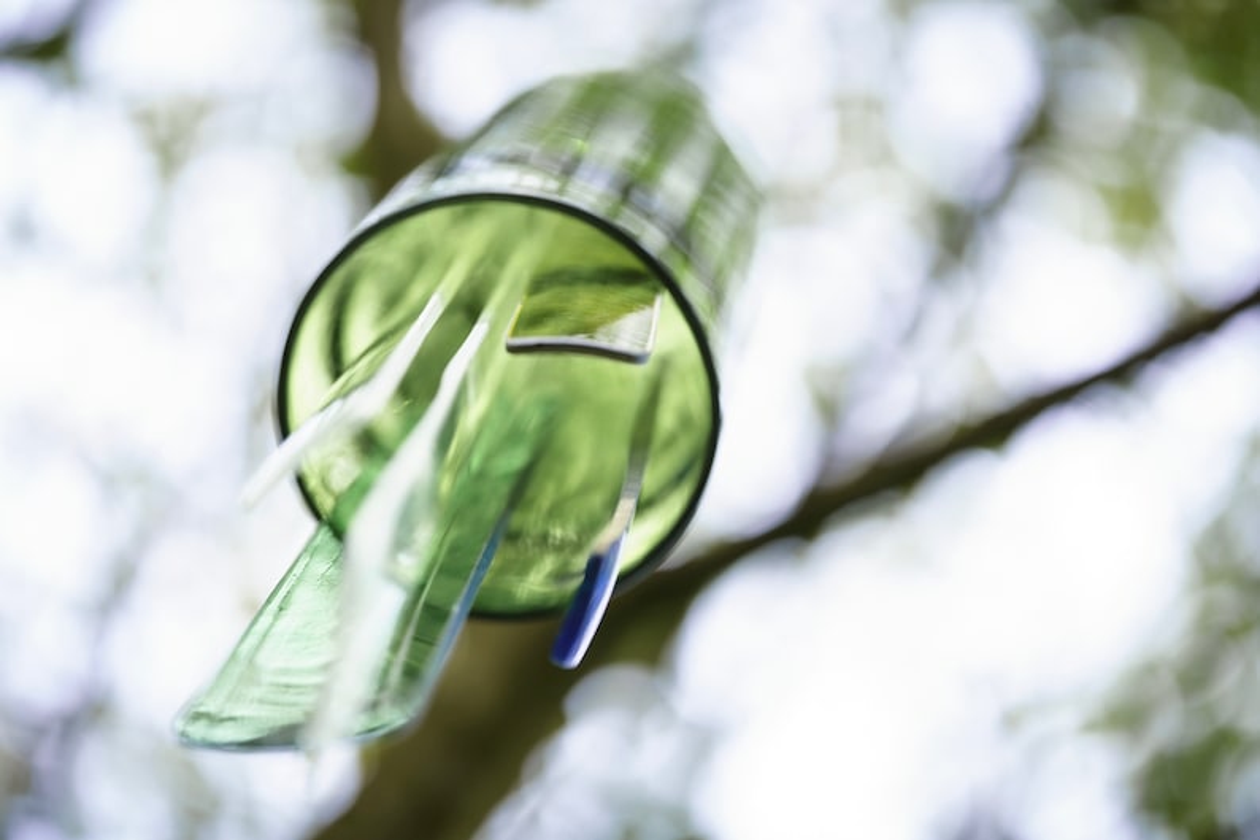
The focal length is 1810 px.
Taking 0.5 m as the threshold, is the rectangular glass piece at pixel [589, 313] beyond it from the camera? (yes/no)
no
